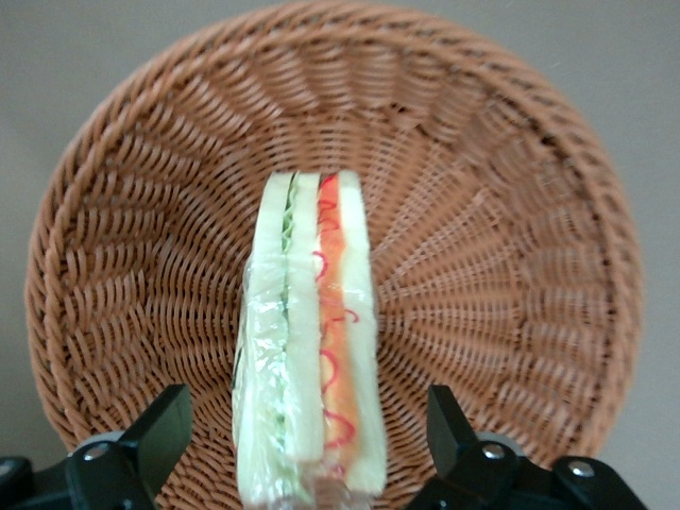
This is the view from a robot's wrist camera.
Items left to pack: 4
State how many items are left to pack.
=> There are 4 items left to pack.
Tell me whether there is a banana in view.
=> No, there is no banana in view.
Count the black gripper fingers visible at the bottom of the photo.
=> Two
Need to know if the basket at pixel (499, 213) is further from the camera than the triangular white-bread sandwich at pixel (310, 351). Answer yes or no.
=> Yes
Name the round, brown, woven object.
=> A wicker basket
